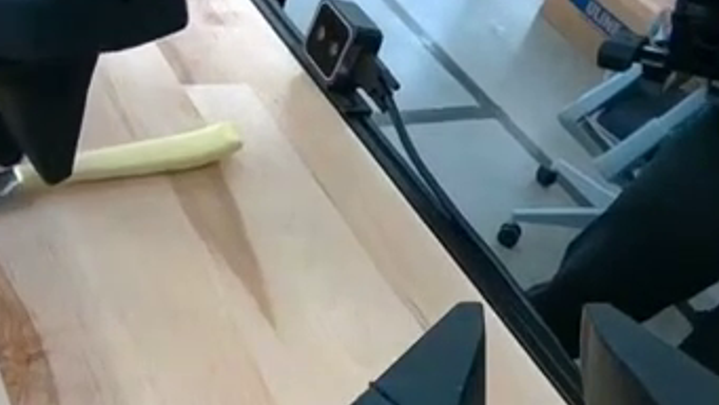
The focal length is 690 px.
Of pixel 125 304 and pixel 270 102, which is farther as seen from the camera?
pixel 270 102

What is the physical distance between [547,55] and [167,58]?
2.42m

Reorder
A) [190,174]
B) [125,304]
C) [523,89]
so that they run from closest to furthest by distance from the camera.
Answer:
[125,304]
[190,174]
[523,89]

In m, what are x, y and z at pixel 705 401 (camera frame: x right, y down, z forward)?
(0.036, 0.021, 0.066)

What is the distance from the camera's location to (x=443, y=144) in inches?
76.30

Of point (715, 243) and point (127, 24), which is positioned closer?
point (127, 24)

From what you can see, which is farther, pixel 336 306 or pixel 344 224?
pixel 344 224

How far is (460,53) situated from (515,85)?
225 millimetres

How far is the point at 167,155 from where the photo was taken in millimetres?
381

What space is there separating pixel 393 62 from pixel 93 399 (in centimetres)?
202.4

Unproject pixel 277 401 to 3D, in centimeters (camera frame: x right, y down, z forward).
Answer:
(-3.4, 8.5, 29.8)

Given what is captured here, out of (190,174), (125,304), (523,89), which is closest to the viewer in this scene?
(125,304)

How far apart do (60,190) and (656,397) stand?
0.33m

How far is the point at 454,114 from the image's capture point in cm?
208.4

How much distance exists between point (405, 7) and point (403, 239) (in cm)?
230.8

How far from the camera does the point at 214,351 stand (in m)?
0.31

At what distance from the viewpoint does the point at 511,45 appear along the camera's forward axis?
8.624 feet

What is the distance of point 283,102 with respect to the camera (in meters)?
0.47

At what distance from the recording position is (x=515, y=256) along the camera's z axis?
165.5 cm

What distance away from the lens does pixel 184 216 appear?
0.36 meters

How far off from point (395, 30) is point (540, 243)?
102.5cm

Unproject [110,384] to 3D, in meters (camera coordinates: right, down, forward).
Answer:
(-0.095, 0.071, 0.285)

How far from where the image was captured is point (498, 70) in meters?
2.43
